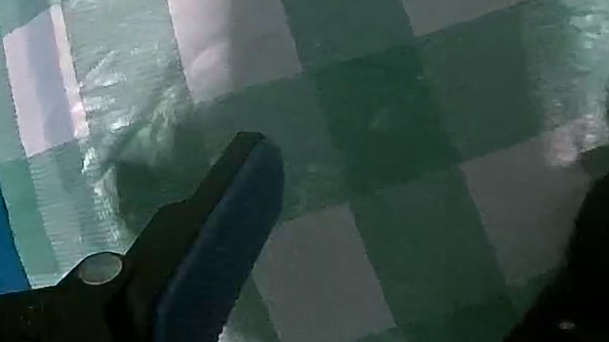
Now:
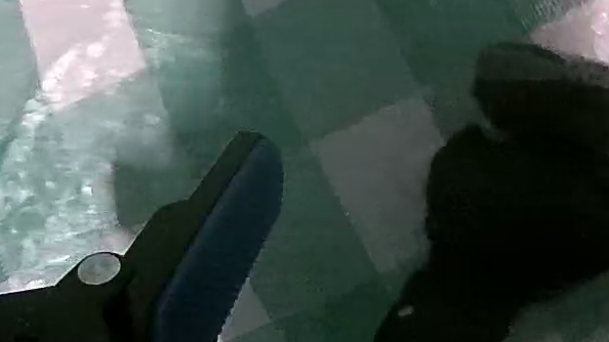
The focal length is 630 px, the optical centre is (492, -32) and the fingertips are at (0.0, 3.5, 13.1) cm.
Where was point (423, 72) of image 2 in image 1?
[571, 108]
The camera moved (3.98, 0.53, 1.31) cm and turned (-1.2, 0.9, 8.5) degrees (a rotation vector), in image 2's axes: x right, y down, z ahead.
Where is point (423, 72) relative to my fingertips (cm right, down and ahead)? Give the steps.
Same point in image 1: (571, 108)
Lens distortion: small
With the camera's turn undone = (571, 108) rotated by (1.2, -0.9, -8.5) degrees = (579, 82)
Parallax in x = 579 - 423 = 156 px
Pixels from centre = 579 - 492 = 87 px
Depth = (focal length * move right - pixels from centre * move ahead) / parallax = (630 * 3.98 - 87 * 1.31) / 156 = (2507.4 - 113.97) / 156 = 2393.43 / 156 = 15.3 cm
Right of the camera = (x - centre x) * depth / focal length = (423 - 492) * 15.3 / 630 = -1.7 cm
Down from the camera = (y - centre y) * depth / focal length = (72 - (-32)) * 15.3 / 630 = 2.5 cm
Offset = (right, down, depth) - fingertips = (-1.7, 2.5, 15.3) - (0.0, 3.5, 13.1) = (-1.7, -1.0, 2.2) cm
Is that point where the fingertips would close? no
